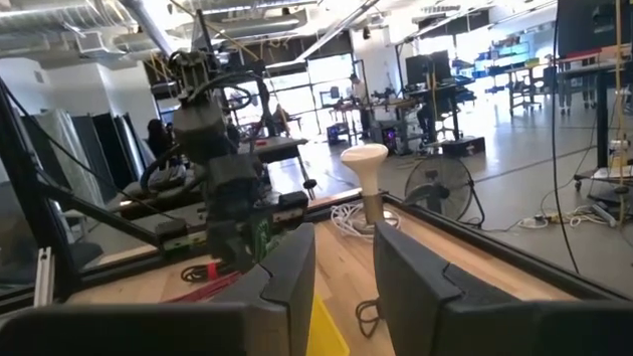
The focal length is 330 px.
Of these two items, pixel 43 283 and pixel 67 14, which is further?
pixel 67 14

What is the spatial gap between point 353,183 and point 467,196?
1841mm

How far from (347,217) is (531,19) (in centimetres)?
563.1

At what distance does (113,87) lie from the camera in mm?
5374

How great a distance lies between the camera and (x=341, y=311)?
444 mm

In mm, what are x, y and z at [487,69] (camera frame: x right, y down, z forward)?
(2608, -1644, 4943)

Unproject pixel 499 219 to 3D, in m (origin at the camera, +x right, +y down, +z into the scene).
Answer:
(1.379, 0.314, 2.434)

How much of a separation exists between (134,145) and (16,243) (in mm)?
3569

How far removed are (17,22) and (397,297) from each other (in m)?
5.65

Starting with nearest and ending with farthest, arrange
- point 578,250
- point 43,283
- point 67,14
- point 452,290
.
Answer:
point 452,290
point 43,283
point 578,250
point 67,14

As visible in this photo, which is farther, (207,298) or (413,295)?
(207,298)

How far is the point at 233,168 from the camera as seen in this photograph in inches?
14.87

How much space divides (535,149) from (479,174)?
1.10 m

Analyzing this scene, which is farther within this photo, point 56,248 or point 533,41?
point 533,41

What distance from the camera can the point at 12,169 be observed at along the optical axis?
1.943 ft

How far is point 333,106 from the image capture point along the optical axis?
5.27 meters

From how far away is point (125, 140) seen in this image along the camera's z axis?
18.016 feet

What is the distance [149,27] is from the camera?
418.9 centimetres

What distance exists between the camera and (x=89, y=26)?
4.24 metres

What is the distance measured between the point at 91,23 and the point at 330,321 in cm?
532.0

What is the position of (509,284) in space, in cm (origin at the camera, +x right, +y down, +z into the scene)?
(25.9, 14.2, 43.2)

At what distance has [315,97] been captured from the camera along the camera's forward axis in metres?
5.35

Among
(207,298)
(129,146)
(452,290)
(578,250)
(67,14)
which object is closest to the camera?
(452,290)
